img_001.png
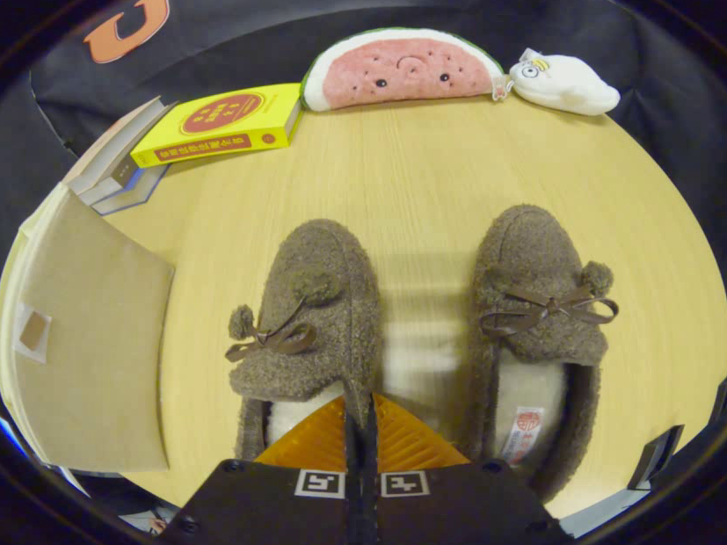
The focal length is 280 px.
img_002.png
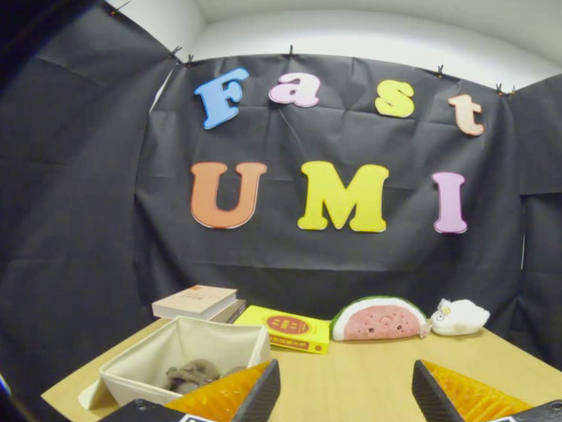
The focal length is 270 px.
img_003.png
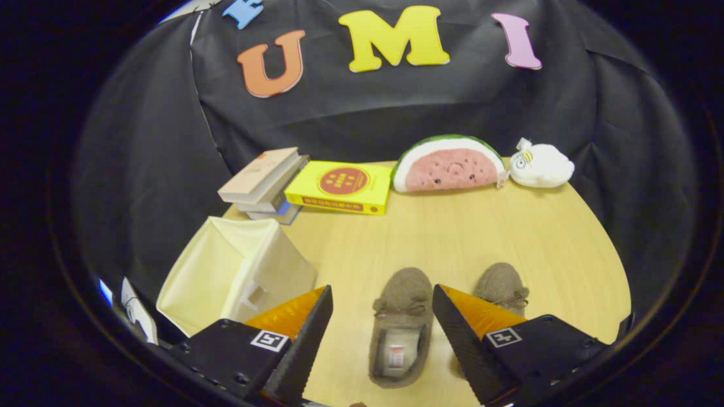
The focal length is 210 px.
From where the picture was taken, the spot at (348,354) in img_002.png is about 59.5 cm away.
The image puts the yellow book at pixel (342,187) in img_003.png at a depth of 54.3 cm.
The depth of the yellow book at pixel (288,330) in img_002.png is 67.6 cm.
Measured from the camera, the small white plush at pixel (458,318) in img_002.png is 62.2 cm away.
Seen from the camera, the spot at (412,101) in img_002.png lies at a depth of 114.8 cm.
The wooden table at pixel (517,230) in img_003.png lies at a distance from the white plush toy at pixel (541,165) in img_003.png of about 22.6 cm.
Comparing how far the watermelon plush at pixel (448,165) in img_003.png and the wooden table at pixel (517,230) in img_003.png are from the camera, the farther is the watermelon plush.
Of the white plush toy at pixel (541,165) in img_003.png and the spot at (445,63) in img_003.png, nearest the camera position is the white plush toy at pixel (541,165) in img_003.png.
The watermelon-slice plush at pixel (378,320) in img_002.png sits 67.6 cm from the camera.
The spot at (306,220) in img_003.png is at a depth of 53.7 cm.
